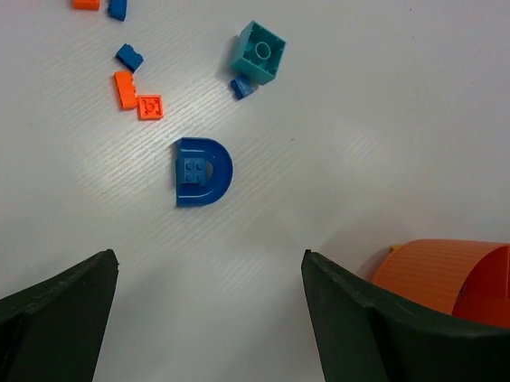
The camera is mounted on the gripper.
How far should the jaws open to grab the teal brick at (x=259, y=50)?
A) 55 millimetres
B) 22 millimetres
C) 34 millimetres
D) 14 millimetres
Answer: C)
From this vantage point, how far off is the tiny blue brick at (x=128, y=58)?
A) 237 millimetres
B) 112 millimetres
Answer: A)
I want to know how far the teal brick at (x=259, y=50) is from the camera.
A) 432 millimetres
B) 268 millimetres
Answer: B)
